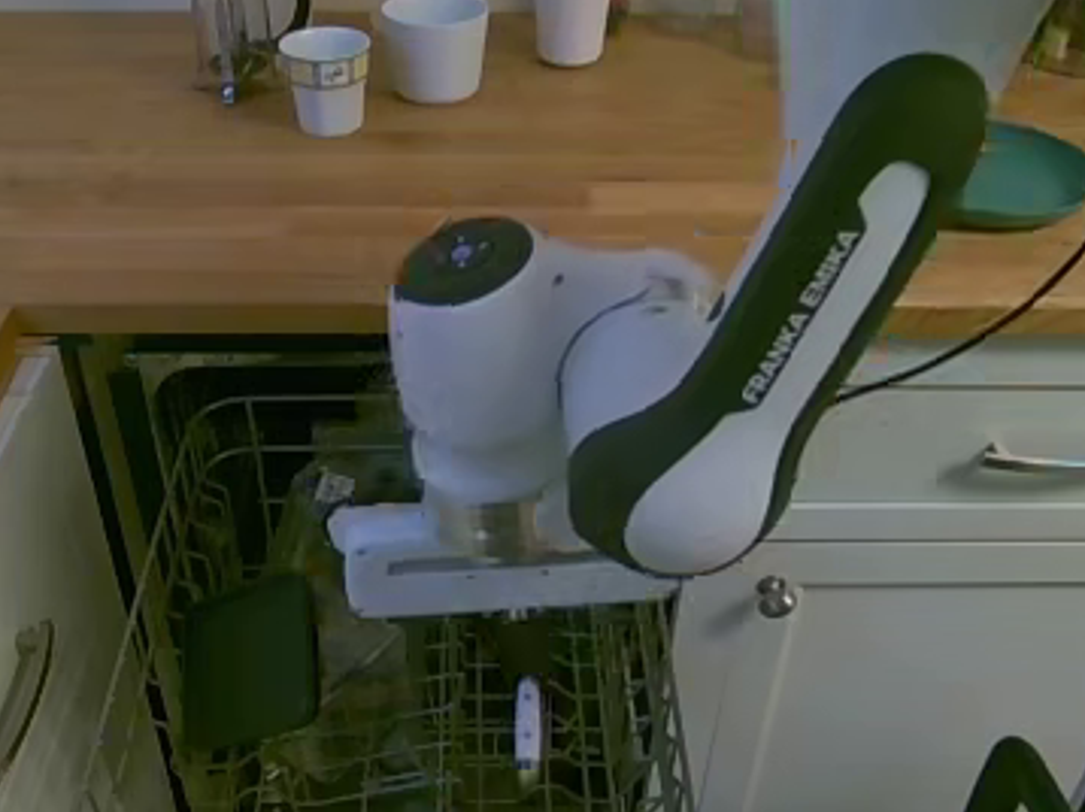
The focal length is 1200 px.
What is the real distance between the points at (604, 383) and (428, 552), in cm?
18.8
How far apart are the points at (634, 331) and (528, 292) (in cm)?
5.4
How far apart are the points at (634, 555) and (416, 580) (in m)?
0.200
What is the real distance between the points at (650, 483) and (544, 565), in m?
0.196
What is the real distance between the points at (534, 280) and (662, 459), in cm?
10.9
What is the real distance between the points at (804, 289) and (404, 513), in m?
0.295
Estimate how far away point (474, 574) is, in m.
0.705
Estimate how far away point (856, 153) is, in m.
0.448
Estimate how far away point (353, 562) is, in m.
0.702
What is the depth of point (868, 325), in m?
0.486
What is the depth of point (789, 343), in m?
0.485
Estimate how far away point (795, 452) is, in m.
0.517
